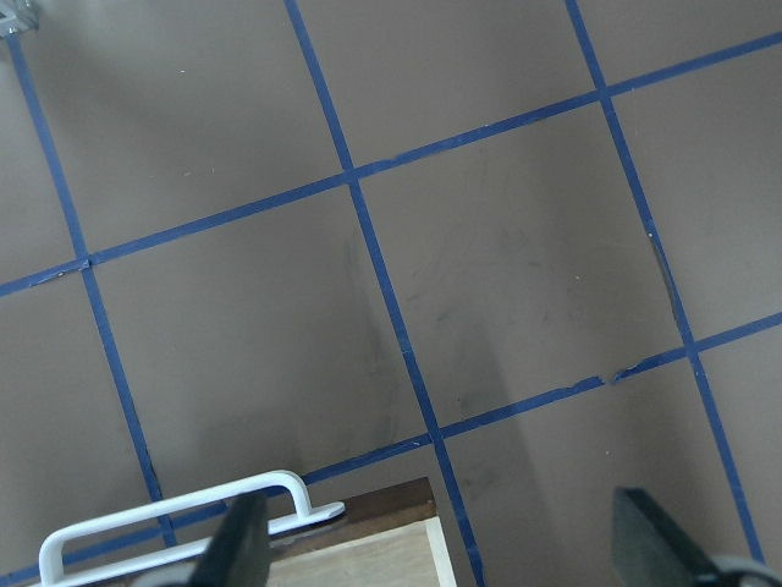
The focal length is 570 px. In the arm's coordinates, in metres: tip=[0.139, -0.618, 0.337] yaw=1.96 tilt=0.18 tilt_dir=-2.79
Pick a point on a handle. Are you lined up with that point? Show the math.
Handle: pixel (50, 559)
Where the gripper would land: (407, 393)
Error right in the image ≈ -0.225 m
Error up in the image ≈ -0.085 m
Image right, in the arm's axes = (cos(yaw), sin(yaw)) = (cos(1.96), sin(1.96)) = (-0.379, 0.925)
Image up, in the arm's axes = (-sin(yaw), cos(yaw)) = (-0.925, -0.379)
Move = error right × image right + error up × image up = -0.225 × (-0.379, 0.925) + (-0.085) × (-0.925, -0.379) = (0.164, -0.176) m
New position = tip + move = (0.139, -0.618) + (0.164, -0.176) = (0.303, -0.794) m
Length of the move = √(0.164² + (-0.176)²) = 0.241 m
Lined up (within 0.02 m)? 0.241 ≥ 0.02, so no
